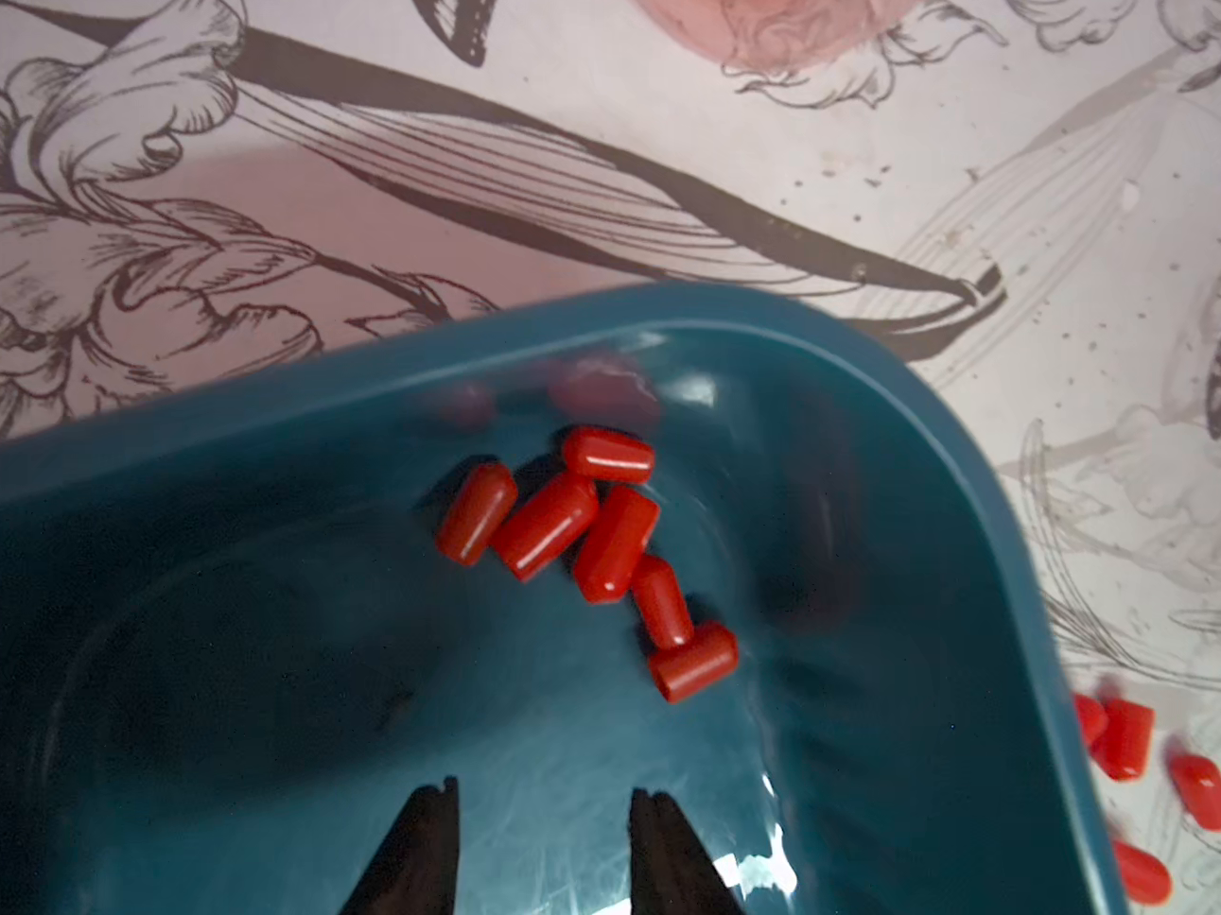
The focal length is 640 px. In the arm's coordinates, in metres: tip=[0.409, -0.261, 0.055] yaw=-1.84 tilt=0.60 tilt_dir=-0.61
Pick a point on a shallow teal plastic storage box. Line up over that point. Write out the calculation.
Shallow teal plastic storage box: pixel (69, 706)
Where the gripper would land: (505, 750)
Offset right in the picture: about -0.078 m
Offset up in the picture: about 0.013 m
Picture right, in the arm's axes = (cos(yaw), sin(yaw)) = (cos(-1.84), sin(-1.84)) = (-0.266, -0.964)
Picture up, in the arm's axes = (-sin(yaw), cos(yaw)) = (0.964, -0.266)
Move = offset right * picture right + offset up * picture up = -0.078 * (-0.266, -0.964) + 0.013 * (0.964, -0.266) = (0.033, 0.072) m
Goal = tip + move = (0.409, -0.261) + (0.033, 0.072) = (0.442, -0.189) m
Length of the move = sqrt(0.033^2 + 0.072^2) = 0.079 m
Lined up already (within 0.02 m)? 0.079 >= 0.02, so no
